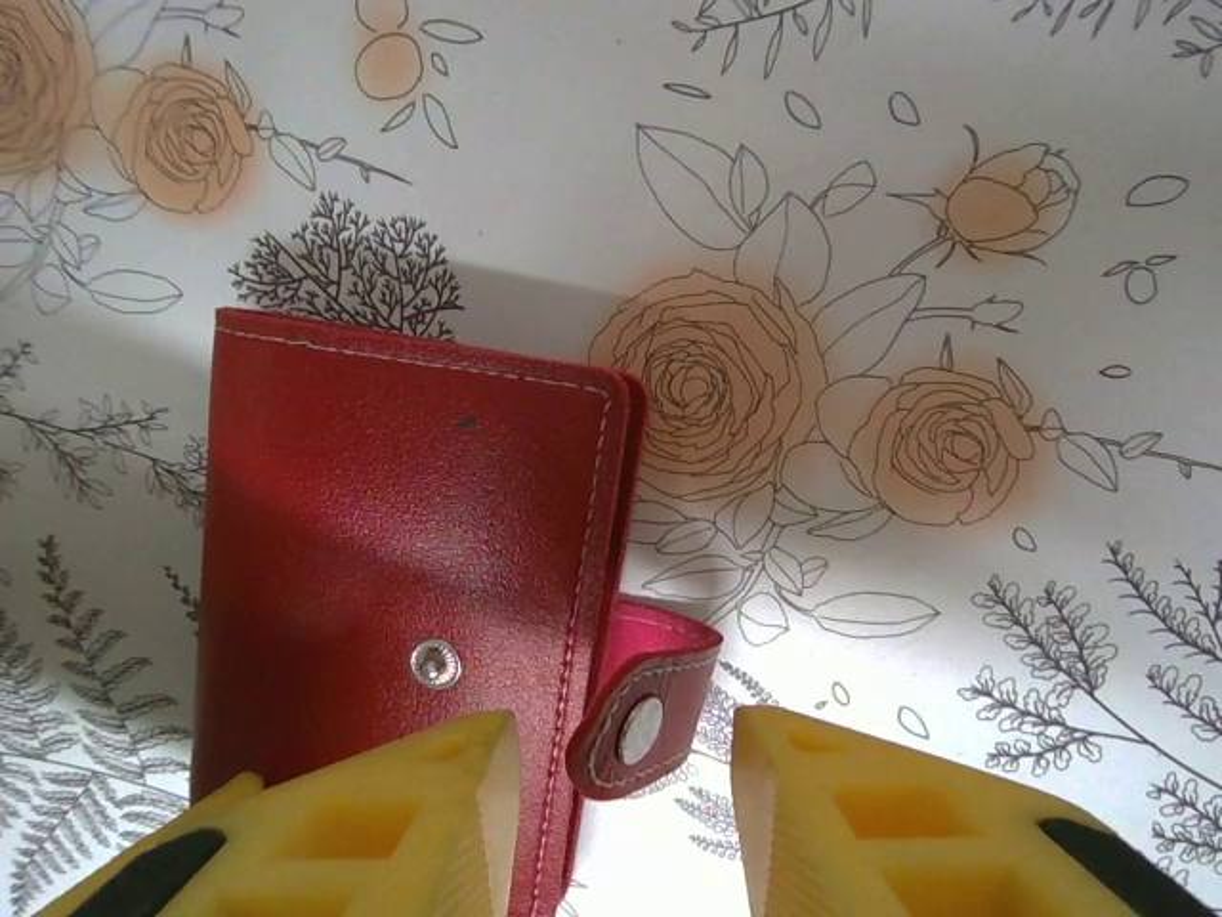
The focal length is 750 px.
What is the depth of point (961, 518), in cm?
12.3
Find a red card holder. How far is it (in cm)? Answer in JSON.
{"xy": [417, 511], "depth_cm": 11.9}
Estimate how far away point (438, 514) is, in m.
0.12
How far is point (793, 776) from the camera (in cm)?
7.2
